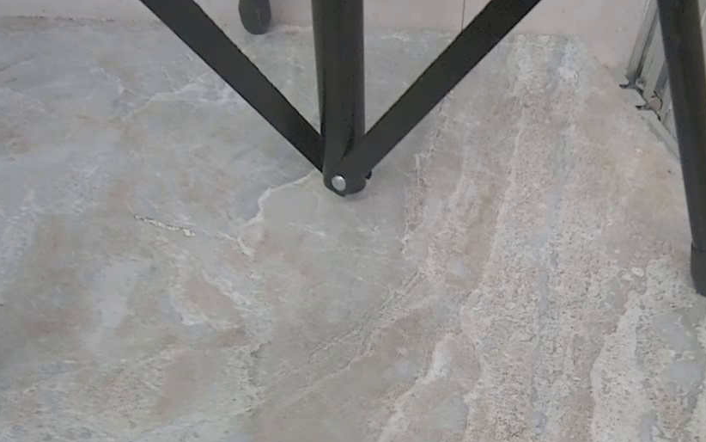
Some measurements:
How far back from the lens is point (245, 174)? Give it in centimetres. 31.4 cm
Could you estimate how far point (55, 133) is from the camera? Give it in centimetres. 34.0 cm
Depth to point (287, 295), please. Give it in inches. 9.9 in
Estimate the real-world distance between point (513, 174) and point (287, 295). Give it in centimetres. 14.3 cm
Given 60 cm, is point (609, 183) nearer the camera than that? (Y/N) Y
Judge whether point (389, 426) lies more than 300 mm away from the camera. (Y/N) N
